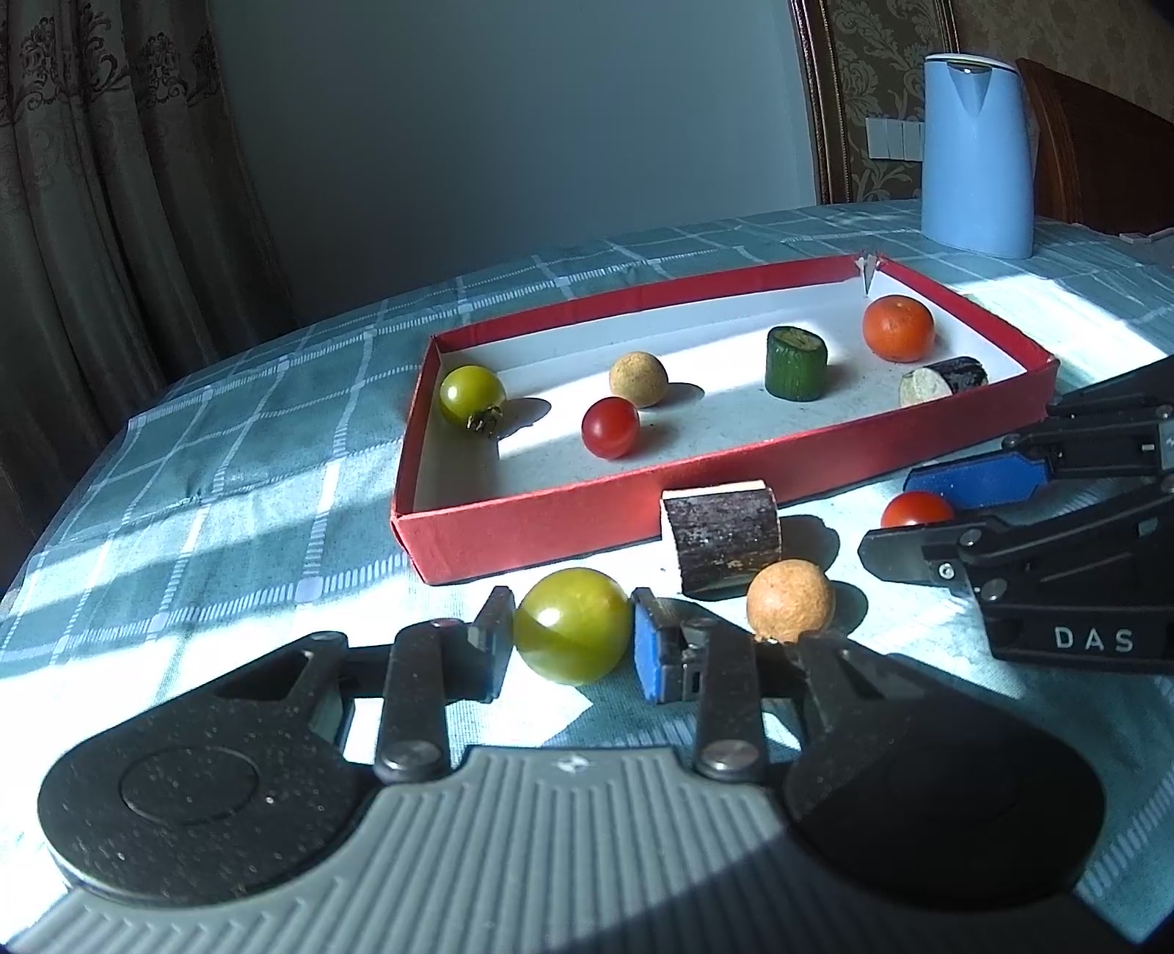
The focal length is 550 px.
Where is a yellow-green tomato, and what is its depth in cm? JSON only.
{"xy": [573, 624], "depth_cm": 13.4}
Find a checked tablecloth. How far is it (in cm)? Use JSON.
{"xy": [243, 514], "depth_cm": 26.8}
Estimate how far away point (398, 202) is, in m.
1.075
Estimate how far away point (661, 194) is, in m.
1.064
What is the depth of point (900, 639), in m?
0.141
